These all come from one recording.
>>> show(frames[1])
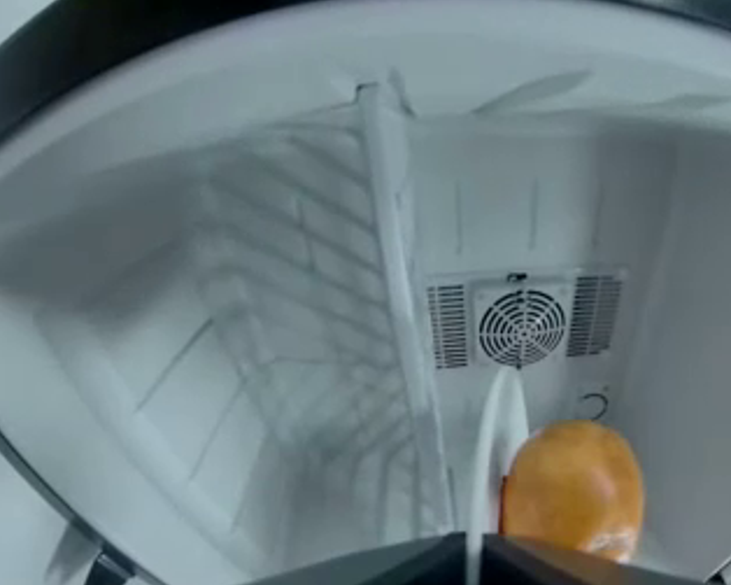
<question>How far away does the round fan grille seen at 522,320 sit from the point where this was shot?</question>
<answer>Maybe 285 mm.</answer>
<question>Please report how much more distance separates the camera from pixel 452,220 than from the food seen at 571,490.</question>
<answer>Pixel 452,220 is farther by 164 mm.</answer>
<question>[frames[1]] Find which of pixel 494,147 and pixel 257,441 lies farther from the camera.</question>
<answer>That would be pixel 257,441.</answer>
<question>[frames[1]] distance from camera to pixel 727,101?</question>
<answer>Maybe 58 mm.</answer>
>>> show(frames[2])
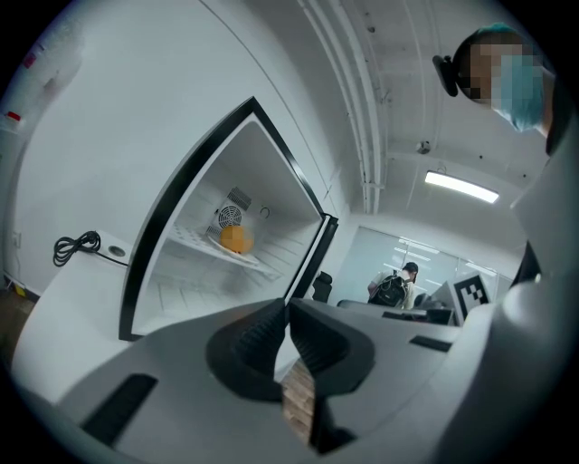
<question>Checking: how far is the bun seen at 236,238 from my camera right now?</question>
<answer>Approximately 333 mm.</answer>
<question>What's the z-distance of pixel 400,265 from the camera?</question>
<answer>Its depth is about 2415 mm.</answer>
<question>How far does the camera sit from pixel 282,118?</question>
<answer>958 mm, roughly.</answer>
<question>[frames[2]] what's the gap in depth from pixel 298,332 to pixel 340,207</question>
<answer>Depth difference is 2352 mm.</answer>
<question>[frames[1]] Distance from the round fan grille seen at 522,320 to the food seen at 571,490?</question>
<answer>Just about 194 mm.</answer>
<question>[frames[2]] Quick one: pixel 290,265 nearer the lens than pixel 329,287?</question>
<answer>yes</answer>
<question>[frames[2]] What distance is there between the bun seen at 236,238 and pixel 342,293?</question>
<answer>Roughly 3018 mm.</answer>
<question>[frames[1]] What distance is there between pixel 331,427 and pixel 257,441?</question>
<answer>About 91 mm.</answer>
